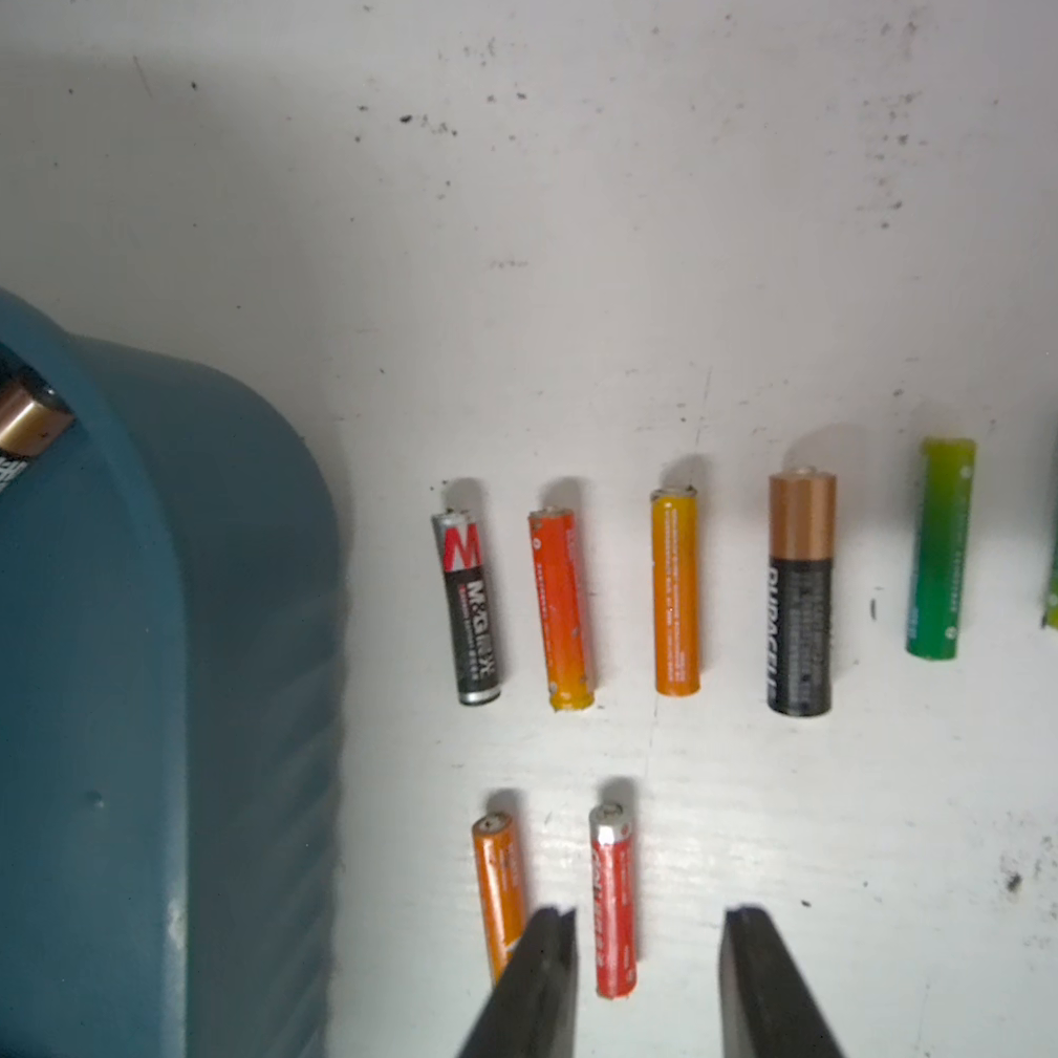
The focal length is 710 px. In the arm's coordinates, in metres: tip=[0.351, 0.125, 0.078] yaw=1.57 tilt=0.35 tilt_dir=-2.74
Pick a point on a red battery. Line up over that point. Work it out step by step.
Red battery: pixel (613, 899)
Going straight down, the gripper lands at: (675, 732)
Error right in the image ≈ -0.013 m
Error up in the image ≈ -0.036 m
Image right, in the arm's axes = (cos(yaw), sin(yaw)) = (cos(1.57), sin(1.57)) = (0.001, 1.000)
Image up, in the arm's axes = (-sin(yaw), cos(yaw)) = (-1.000, 0.001)
Move = error right * image right + error up * image up = -0.013 * (0.001, 1.000) + (-0.036) * (-1.000, 0.001) = (0.036, -0.013) m
Goal = tip + move = (0.351, 0.125) + (0.036, -0.013) = (0.387, 0.112) m
Length of the move = sqrt(0.036^2 + (-0.013)^2) = 0.038 m
Lined up before the move (within 0.02 m)? 0.038 >= 0.02, so no
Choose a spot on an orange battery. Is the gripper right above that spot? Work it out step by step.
Orange battery: pixel (497, 882)
Going straight down, the gripper lands at: (675, 732)
Error right in the image ≈ -0.042 m
Error up in the image ≈ -0.035 m
Image right, in the arm's axes = (cos(yaw), sin(yaw)) = (cos(1.57), sin(1.57)) = (0.001, 1.000)
Image up, in the arm's axes = (-sin(yaw), cos(yaw)) = (-1.000, 0.001)
Move = error right * image right + error up * image up = -0.042 * (0.001, 1.000) + (-0.035) * (-1.000, 0.001) = (0.035, -0.042) m
Goal = tip + move = (0.351, 0.125) + (0.035, -0.042) = (0.386, 0.083) m
Length of the move = sqrt(0.035^2 + (-0.042)^2) = 0.055 m
Lined up (within 0.02 m)? 0.055 >= 0.02, so no
